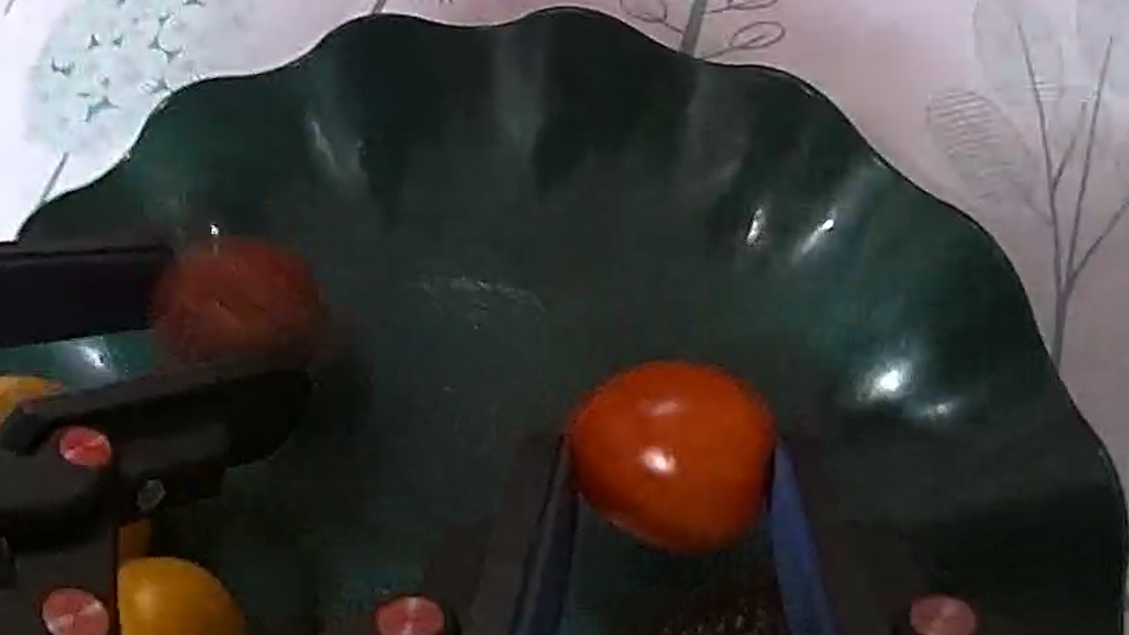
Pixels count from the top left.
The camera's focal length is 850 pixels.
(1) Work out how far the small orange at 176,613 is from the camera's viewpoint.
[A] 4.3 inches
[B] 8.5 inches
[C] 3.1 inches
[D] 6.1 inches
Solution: [A] 4.3 inches
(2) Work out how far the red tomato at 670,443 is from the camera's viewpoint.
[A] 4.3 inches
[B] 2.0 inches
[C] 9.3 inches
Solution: [A] 4.3 inches
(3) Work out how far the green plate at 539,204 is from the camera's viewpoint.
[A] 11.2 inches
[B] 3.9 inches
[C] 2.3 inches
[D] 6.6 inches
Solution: [D] 6.6 inches
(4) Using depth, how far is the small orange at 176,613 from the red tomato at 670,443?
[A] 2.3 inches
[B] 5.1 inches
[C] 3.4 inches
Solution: [C] 3.4 inches
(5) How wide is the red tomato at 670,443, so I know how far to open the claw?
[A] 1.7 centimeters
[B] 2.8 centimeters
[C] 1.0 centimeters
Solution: [B] 2.8 centimeters
